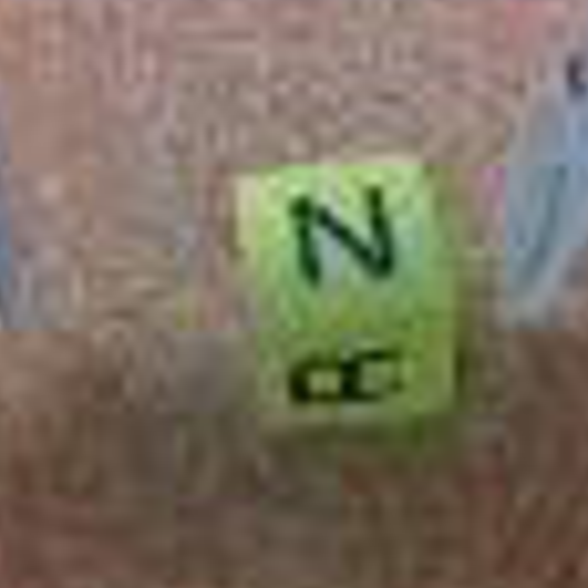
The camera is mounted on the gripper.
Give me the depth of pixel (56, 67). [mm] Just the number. 256
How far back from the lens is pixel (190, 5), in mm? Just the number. 266
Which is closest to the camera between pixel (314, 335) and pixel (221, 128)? pixel (314, 335)
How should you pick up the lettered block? Grip two opposite sides gently and lift straight up.
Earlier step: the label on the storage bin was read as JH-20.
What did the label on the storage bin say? JH-20
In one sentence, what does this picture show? It shows a blurry close view of a lettered yellow-green cube resting on a brown, speckled surface.
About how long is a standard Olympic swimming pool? 50 metres
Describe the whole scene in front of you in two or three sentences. A yellow-green block with dark letters on its visible faces sits on a speckled brown surface. Pale greyish pieces, probably parts of my gripper, show at the left and right edges. The picture is rather blurry.
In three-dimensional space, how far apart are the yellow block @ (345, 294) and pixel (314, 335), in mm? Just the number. 8
